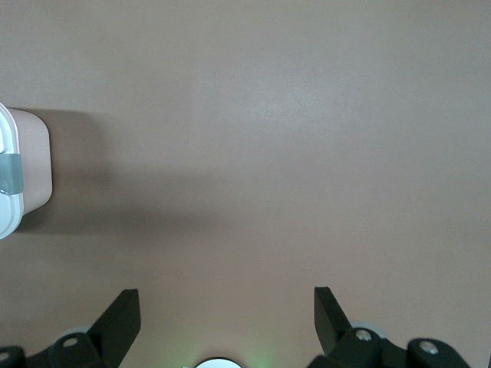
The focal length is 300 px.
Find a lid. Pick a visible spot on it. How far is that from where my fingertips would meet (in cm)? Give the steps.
Where the fingertips would meet: at (227, 293), depth ~ 16.4 cm
Lid: at (11, 162), depth ~ 45.3 cm
Ahead = object depth - fingertip depth = 45.3 - 16.4 = 28.9 cm
Right of the fingertips ~ -35.3 cm
Down from the fingertips ~ -9.4 cm
Straight-line distance = sqrt(ahead**2 + right**2 + down**2) = sqrt(28.9**2 + (-35.3)**2 + (-9.4)**2) = 46.6 cm
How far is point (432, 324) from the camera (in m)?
0.716
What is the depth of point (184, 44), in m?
0.581
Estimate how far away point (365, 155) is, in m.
0.635
